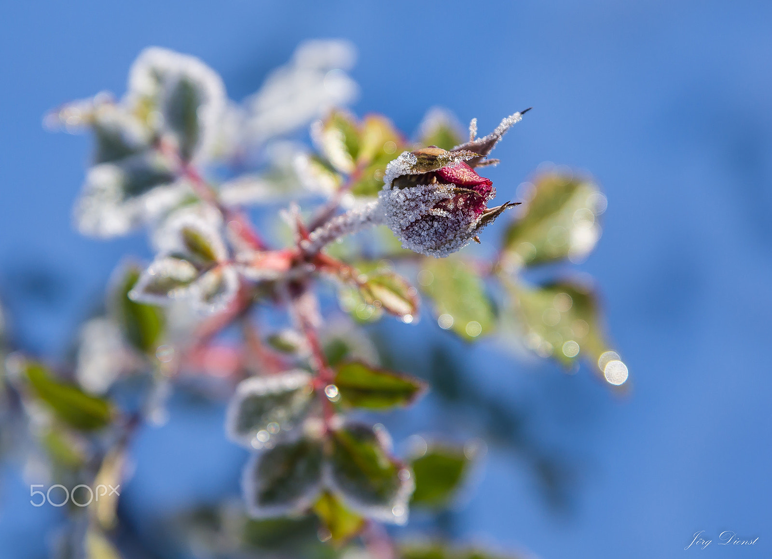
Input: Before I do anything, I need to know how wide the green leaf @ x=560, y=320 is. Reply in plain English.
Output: Probably around 1.4 centimetres.
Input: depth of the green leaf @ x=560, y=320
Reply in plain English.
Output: Roughly 14.4 centimetres from the viewpoint.
